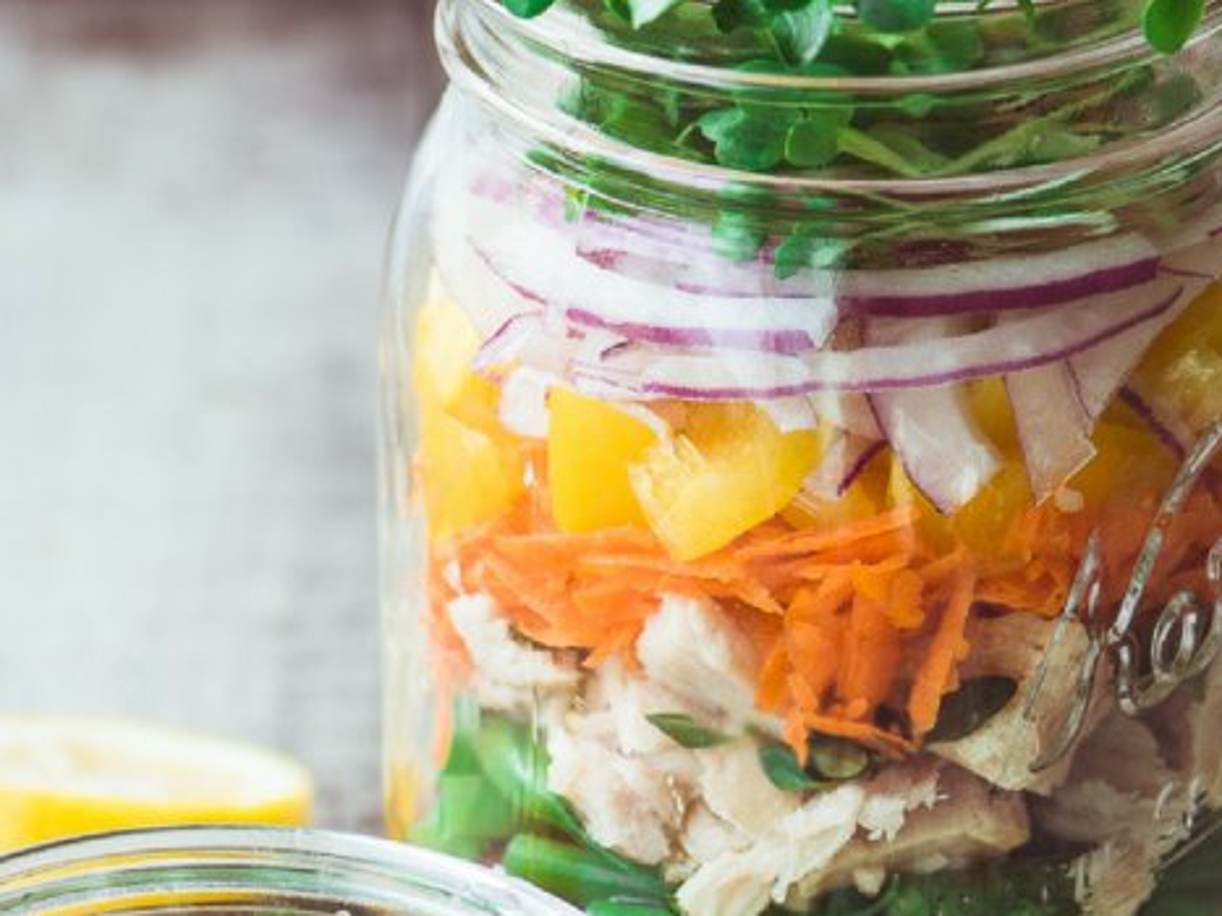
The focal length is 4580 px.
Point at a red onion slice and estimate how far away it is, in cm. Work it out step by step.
Position in the image: (885, 359)
Endpoints: (587, 386), (1168, 312)
Span in the image = √((1168 - 587)² + (386 - 312)²) = 586 px
Real span ≈ 5.7 cm
Depth = focal length × real span / span in the image = 4580 × 5.7 / 586 = 44.5 cm
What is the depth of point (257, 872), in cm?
47.3
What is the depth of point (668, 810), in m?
0.466
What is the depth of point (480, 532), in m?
0.476
